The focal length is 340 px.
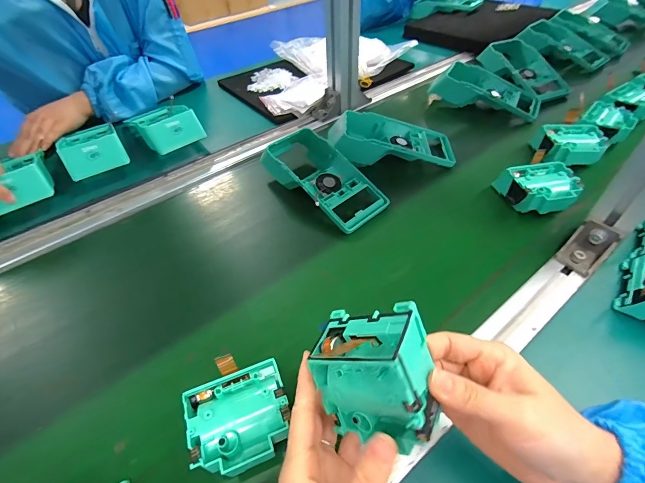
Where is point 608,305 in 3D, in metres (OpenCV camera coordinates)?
(0.281, 0.063, 0.336)

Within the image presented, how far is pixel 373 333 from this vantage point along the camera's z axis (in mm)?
214

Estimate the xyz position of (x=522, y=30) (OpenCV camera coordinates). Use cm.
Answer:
(45.0, -47.5, 76.9)

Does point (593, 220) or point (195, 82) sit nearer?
point (593, 220)

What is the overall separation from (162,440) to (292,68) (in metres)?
0.715

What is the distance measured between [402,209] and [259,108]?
0.344 metres

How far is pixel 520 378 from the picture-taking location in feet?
0.664

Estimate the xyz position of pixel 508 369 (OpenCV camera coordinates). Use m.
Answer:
(0.112, 0.077, 0.205)

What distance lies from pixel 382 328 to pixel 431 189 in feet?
1.106

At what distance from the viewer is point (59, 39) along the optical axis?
59.5cm

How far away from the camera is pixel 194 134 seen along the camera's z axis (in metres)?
0.542

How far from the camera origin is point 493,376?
0.207m

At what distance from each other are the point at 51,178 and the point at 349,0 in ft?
1.659

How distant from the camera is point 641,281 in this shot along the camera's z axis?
0.332 metres

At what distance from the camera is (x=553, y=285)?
13.99 inches

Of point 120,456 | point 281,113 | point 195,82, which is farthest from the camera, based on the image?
point 195,82

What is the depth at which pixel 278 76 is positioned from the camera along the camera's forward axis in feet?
2.367

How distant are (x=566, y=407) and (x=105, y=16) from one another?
32.39 inches

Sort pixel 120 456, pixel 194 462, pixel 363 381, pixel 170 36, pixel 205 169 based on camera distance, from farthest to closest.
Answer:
pixel 170 36 > pixel 205 169 > pixel 120 456 > pixel 194 462 > pixel 363 381

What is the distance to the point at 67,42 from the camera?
0.602 meters

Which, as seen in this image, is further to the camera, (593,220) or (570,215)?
(570,215)

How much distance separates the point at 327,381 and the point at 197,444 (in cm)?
10.5

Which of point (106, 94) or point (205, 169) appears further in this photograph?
point (106, 94)
